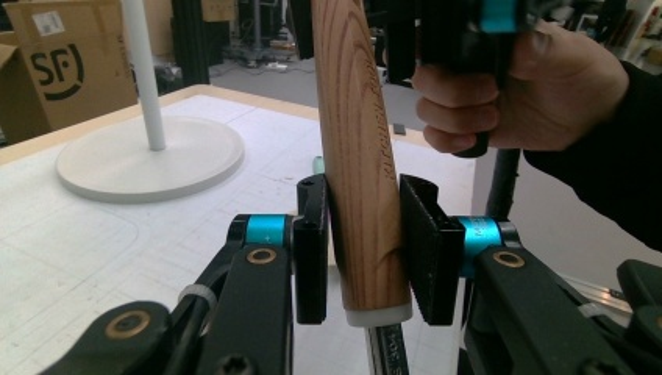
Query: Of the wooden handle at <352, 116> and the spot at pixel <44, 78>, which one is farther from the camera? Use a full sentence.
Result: Of the spot at pixel <44, 78> and the wooden handle at <352, 116>, the more distant from the viewpoint is the spot at pixel <44, 78>.
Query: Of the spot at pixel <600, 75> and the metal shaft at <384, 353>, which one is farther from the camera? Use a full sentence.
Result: Of the metal shaft at <384, 353> and the spot at pixel <600, 75>, the more distant from the viewpoint is the spot at pixel <600, 75>.
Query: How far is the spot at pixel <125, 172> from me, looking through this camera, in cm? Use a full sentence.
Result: The z-distance from the camera to the spot at pixel <125, 172> is 36.9 cm.
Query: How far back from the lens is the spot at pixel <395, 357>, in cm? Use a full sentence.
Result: The distance from the camera to the spot at pixel <395, 357> is 7.7 cm.
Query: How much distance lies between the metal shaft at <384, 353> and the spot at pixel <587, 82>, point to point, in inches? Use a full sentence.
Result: A string stretched from the metal shaft at <384, 353> to the spot at pixel <587, 82> would measure 7.6 in.
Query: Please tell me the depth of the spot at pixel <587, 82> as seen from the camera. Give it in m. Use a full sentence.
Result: The spot at pixel <587, 82> appears at a camera distance of 0.184 m.
